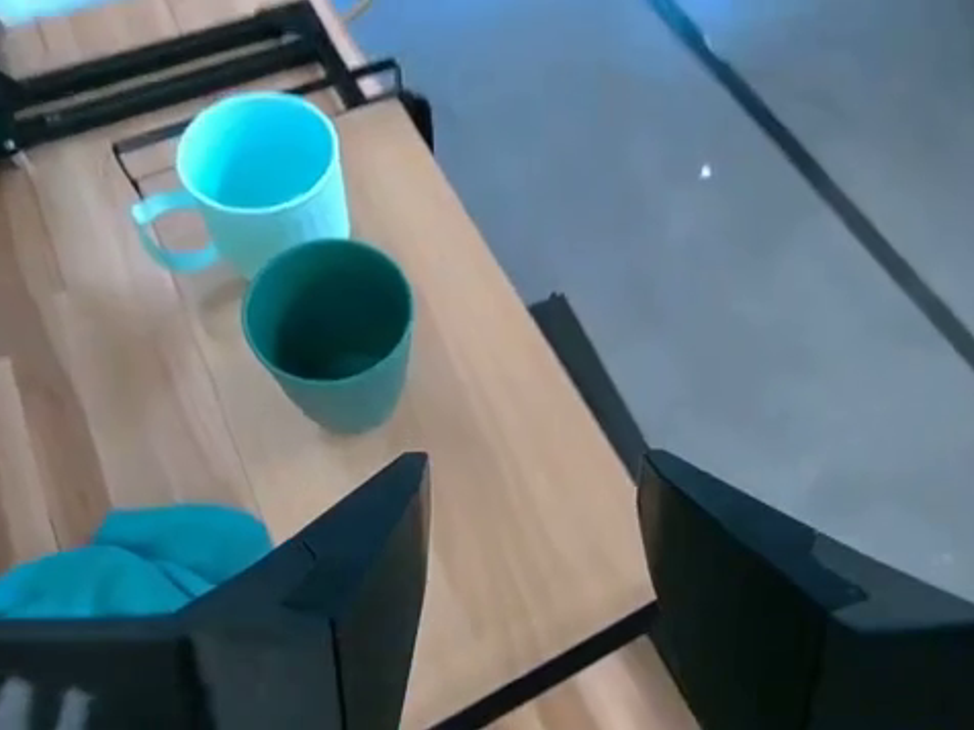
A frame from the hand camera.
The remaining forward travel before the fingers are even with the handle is 10.5 inches.
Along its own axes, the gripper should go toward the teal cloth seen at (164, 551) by 9.3 inches left and 9.3 inches down.
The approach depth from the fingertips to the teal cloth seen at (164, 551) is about 11.8 inches.
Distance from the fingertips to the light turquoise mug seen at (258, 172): 14.3 inches.
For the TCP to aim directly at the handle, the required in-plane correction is 7.2 inches left and 0.5 inches up.
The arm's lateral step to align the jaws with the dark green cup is 3.6 inches left.
